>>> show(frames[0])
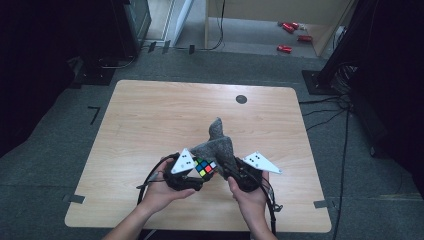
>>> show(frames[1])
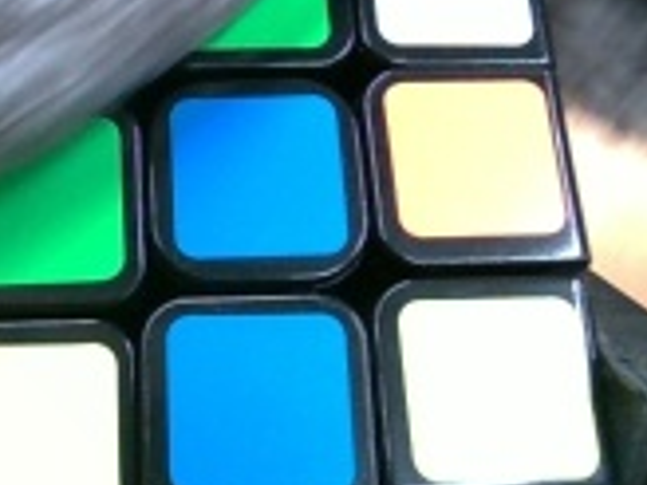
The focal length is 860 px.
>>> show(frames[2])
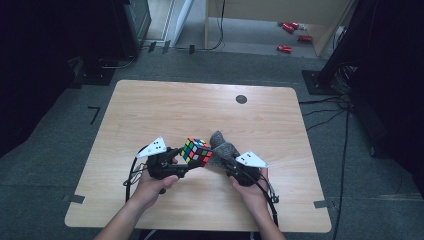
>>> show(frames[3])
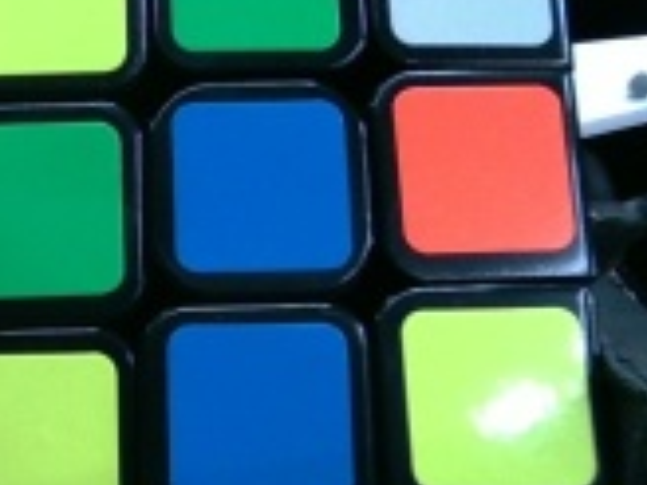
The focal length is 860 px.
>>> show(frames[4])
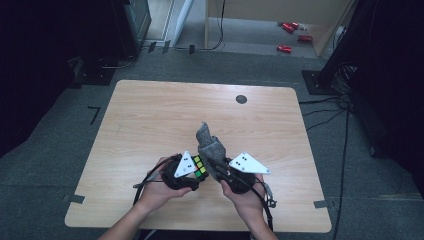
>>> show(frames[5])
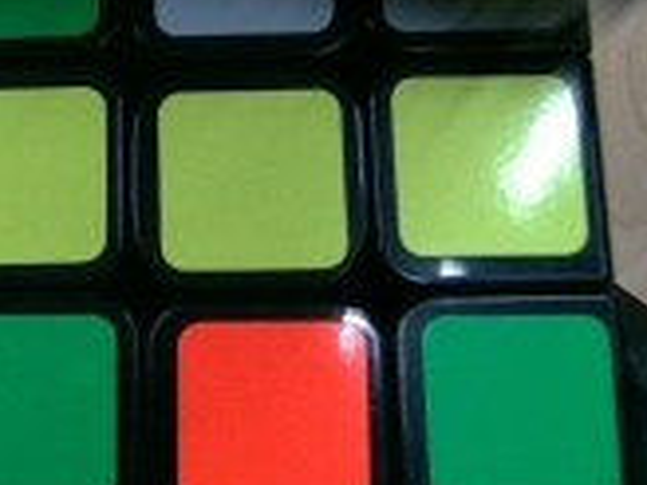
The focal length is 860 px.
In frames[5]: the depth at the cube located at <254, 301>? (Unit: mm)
74 mm
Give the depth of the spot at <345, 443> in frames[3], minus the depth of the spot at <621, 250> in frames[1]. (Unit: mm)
-199 mm
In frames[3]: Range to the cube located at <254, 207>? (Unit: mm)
83 mm
